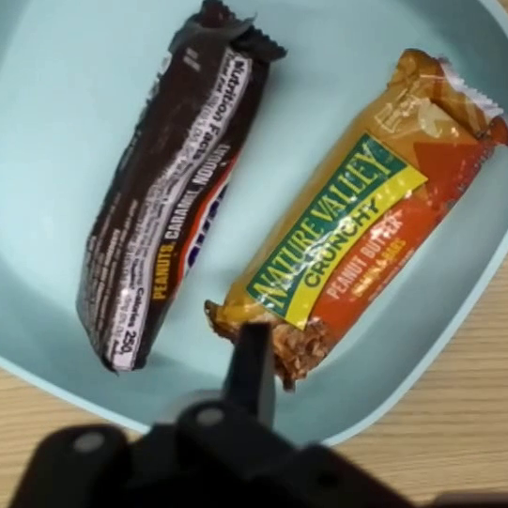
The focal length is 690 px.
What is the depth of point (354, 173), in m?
0.216
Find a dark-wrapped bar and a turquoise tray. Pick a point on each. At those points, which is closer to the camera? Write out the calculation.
Dark-wrapped bar: at (177, 192), depth ≈ 21.4 cm
Turquoise tray: at (33, 145), depth ≈ 23.6 cm
Compare the depths: 21.4 < 23.6
Closer: dark-wrapped bar
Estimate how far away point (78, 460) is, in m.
0.103
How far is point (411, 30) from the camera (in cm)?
22.7
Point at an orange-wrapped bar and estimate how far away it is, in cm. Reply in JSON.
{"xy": [361, 211], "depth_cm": 21.9}
